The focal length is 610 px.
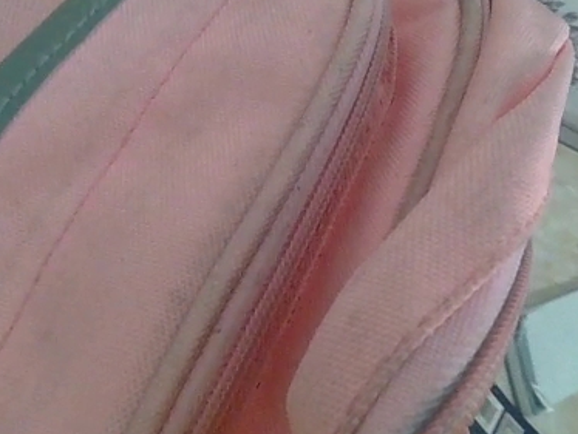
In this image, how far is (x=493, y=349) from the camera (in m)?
0.07

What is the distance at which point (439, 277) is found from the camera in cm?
6.9

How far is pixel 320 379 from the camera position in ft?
0.24

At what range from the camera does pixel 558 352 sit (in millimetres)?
556

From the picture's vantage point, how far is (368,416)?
65 millimetres

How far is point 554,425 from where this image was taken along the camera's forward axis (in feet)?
1.79

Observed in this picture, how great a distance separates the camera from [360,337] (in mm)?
70

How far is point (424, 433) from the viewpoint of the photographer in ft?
0.21
